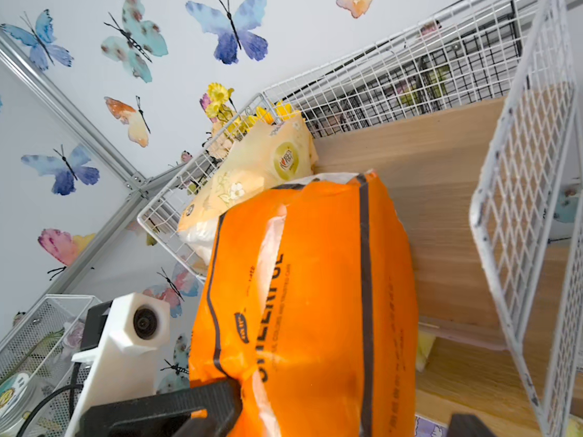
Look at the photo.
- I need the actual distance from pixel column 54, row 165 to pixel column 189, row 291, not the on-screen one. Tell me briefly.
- 16.1 inches or so.
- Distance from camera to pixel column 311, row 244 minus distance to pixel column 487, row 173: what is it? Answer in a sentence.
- Pixel column 311, row 244 sits 1.2 inches further back.
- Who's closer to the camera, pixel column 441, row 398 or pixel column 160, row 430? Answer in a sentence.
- Pixel column 160, row 430 is closer to the camera.
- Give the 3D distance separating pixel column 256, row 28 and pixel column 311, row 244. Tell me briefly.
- Approximately 20.3 inches.
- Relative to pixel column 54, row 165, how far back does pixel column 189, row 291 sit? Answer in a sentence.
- My estimate is 7.2 inches.
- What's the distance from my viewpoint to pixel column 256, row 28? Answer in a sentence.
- Its depth is about 22.5 inches.
